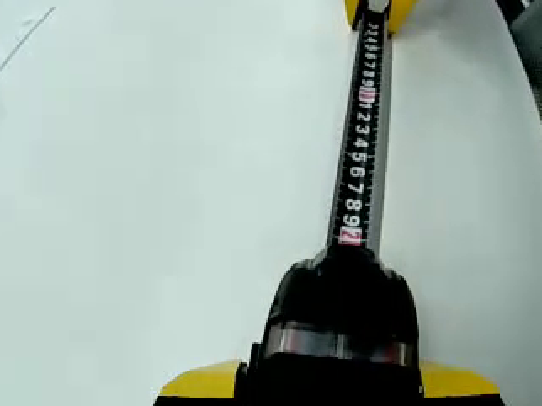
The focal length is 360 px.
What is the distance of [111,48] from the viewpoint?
0.299m

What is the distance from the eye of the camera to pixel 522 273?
15.2cm

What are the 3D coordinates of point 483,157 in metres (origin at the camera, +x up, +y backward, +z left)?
(0.027, -0.187, -0.128)

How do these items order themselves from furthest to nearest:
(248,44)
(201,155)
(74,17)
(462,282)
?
1. (74,17)
2. (248,44)
3. (201,155)
4. (462,282)

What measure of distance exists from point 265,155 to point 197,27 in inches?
6.34

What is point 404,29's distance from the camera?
250 mm

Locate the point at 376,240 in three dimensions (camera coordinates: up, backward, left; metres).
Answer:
(-0.019, -0.174, -0.053)

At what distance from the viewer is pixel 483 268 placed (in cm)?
15.9

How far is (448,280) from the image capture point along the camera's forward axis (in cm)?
16.0

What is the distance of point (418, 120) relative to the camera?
20.6cm

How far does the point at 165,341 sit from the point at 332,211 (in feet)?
0.367

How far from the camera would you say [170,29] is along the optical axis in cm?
29.4

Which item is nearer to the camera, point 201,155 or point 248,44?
point 201,155

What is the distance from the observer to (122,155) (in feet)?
0.758

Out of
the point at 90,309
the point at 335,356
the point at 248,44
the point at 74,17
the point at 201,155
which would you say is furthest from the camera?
the point at 74,17

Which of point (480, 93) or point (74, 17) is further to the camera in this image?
point (74, 17)

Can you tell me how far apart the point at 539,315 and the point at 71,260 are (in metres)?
0.273

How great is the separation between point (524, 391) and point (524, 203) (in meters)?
0.109

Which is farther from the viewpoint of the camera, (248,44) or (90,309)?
(248,44)

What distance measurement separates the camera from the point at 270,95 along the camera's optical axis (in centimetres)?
23.4

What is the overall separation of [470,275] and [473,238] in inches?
0.84

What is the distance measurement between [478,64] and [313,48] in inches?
5.06

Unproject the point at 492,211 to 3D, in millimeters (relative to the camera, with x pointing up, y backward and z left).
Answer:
(-6, -171, -122)
